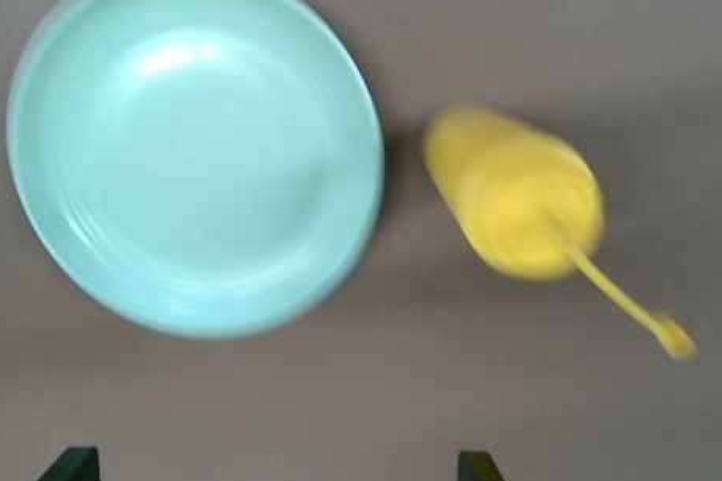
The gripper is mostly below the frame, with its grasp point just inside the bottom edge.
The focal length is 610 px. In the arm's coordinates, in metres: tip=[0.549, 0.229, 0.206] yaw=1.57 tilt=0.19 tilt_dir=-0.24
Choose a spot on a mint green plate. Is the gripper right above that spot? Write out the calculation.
Mint green plate: pixel (193, 136)
Spot straight below the gripper: (318, 249)
Offset right in the image ~ -0.069 m
Offset up in the image ~ 0.063 m
Image right, in the arm's axes = (cos(yaw), sin(yaw)) = (cos(1.57), sin(1.57)) = (0.001, 1.000)
Image up, in the arm's axes = (-sin(yaw), cos(yaw)) = (-1.000, 0.001)
Move = offset right * image right + offset up * image up = -0.069 * (0.001, 1.000) + 0.063 * (-1.000, 0.001) = (-0.063, -0.069) m
New position = tip + move = (0.549, 0.229) + (-0.063, -0.069) = (0.486, 0.160) m
Length of the move = sqrt((-0.063)**2 + (-0.069)**2) = 0.093 m
Lined up (within 0.02 m)? 0.093 >= 0.02, so no
